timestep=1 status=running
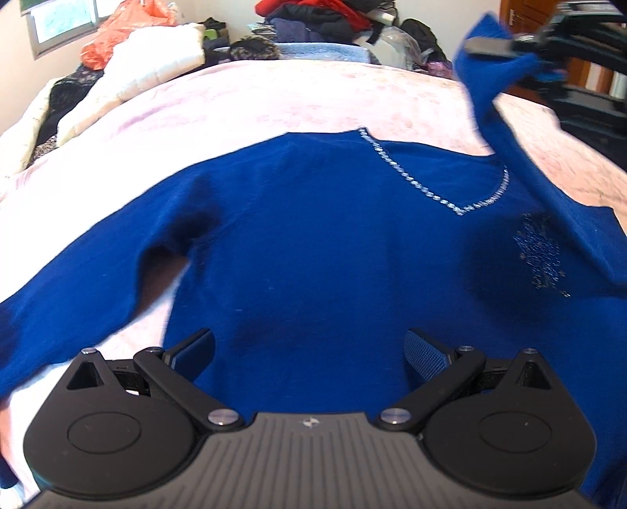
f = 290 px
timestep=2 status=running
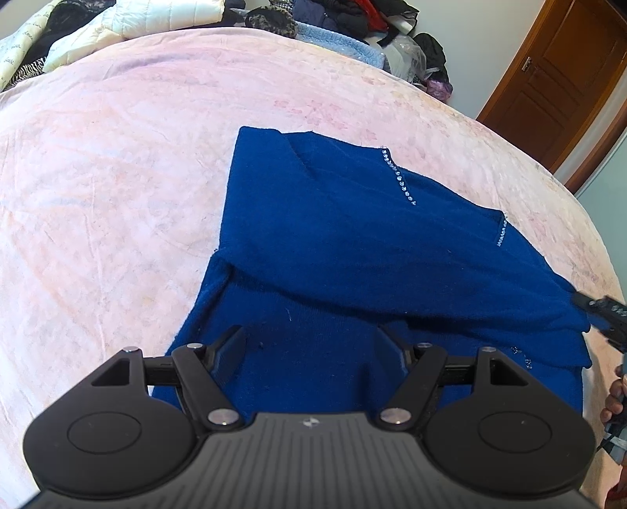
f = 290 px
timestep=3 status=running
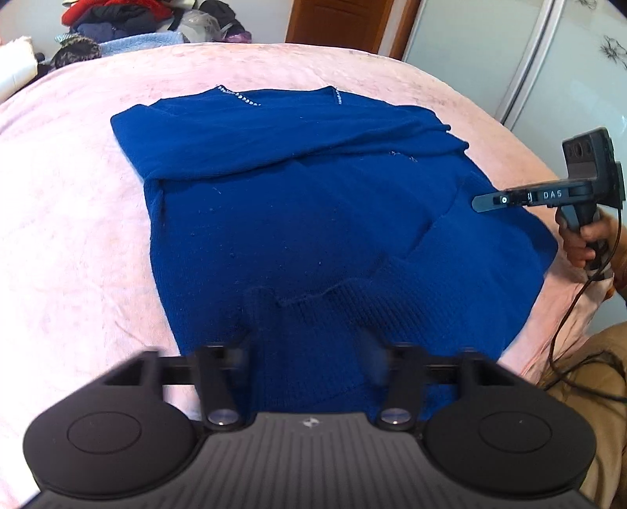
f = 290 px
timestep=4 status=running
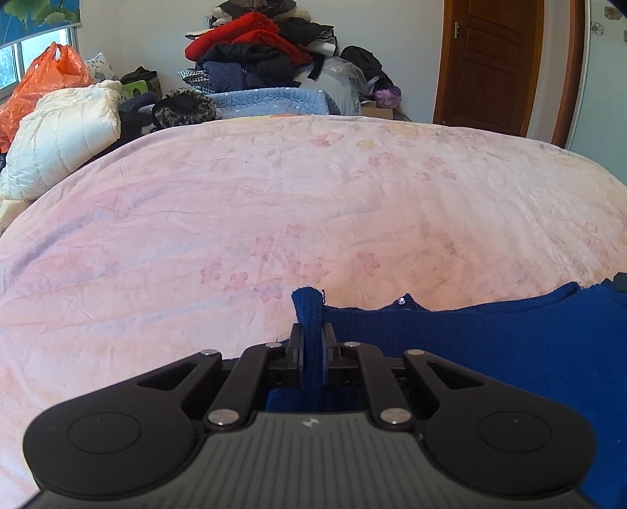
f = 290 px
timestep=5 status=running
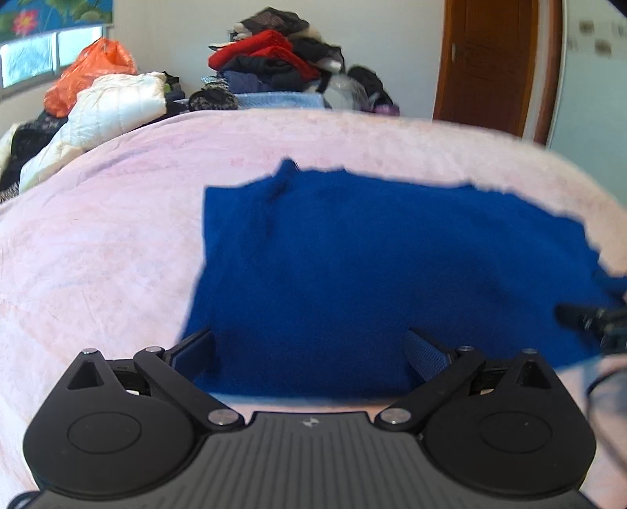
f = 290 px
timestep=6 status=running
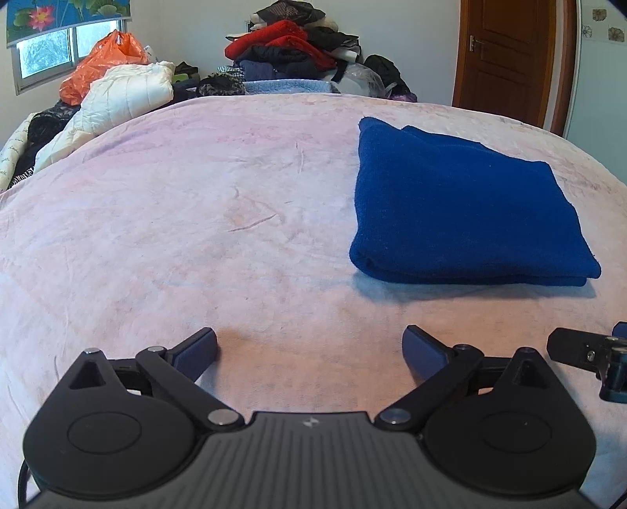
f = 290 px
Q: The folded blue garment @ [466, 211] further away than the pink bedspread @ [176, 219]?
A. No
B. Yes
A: A.
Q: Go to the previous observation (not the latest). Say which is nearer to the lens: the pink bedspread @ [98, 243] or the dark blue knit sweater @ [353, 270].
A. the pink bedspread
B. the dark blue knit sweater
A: B.
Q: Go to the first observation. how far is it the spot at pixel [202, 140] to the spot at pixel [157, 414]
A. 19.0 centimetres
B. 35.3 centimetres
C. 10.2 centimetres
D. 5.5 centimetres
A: B.
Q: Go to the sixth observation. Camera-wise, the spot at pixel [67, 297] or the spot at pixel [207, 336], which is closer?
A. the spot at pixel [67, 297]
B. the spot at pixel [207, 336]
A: B.
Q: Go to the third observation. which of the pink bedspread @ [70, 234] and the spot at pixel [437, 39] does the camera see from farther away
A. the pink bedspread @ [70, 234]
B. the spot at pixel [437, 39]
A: B.
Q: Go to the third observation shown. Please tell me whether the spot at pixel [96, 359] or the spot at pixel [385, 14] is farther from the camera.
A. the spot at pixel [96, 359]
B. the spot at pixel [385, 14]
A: B.
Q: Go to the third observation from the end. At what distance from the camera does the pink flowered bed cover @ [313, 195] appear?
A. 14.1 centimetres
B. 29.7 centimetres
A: B.
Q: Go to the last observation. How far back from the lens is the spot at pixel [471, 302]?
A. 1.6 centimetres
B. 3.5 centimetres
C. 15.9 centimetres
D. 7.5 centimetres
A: C.
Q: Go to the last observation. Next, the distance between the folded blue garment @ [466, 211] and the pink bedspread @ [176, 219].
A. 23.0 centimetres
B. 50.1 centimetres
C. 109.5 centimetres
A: A.
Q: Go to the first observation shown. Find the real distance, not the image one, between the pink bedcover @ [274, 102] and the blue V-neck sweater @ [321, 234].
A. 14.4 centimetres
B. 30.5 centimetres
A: B.
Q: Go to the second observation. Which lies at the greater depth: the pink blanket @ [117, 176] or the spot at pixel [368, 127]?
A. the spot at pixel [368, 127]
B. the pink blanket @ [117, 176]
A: A.
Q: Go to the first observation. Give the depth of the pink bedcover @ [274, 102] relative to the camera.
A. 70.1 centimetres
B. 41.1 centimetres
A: B.
